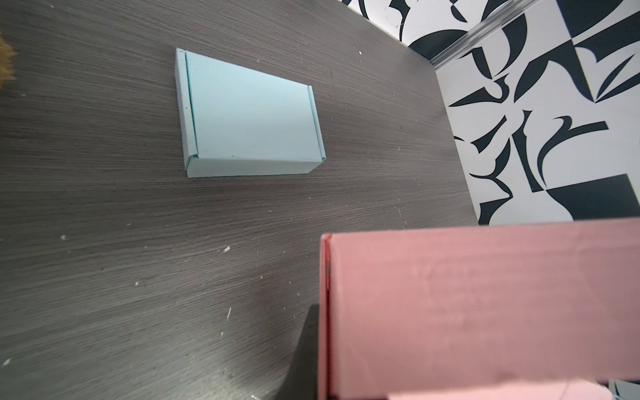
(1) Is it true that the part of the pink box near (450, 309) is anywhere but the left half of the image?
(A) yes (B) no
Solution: A
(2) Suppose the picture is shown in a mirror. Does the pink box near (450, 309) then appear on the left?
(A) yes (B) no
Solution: A
